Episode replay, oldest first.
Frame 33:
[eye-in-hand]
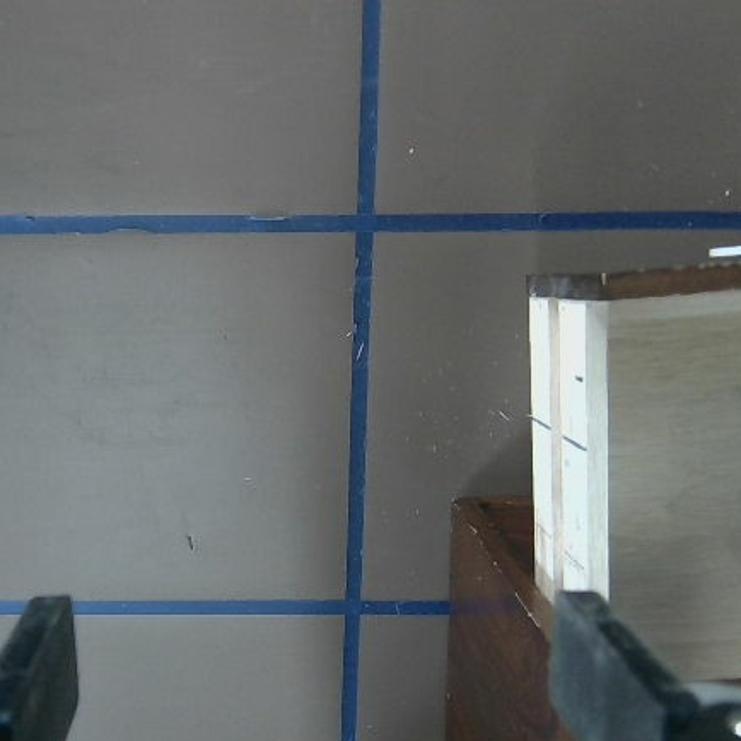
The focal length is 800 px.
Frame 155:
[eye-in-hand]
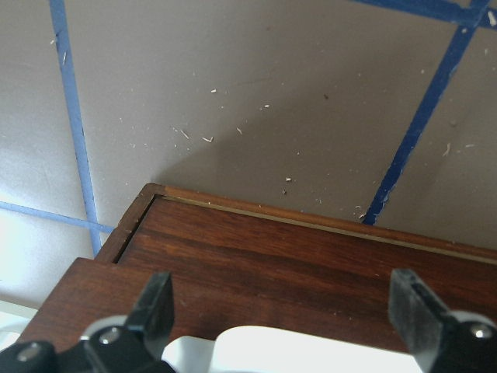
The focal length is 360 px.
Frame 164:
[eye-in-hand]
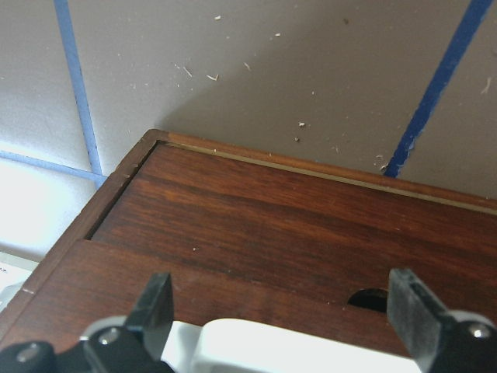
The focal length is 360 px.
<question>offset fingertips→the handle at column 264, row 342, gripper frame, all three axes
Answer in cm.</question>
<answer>0.7 cm to the left; 3.3 cm down; 0.1 cm back</answer>
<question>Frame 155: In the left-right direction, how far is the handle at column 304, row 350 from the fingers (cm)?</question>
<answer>1.2 cm to the right</answer>
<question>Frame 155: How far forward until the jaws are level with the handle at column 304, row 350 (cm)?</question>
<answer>approximately 0.8 cm</answer>
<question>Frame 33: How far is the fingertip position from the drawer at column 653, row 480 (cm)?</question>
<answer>approximately 24.7 cm</answer>
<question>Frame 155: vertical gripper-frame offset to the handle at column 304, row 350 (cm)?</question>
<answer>4.4 cm down</answer>
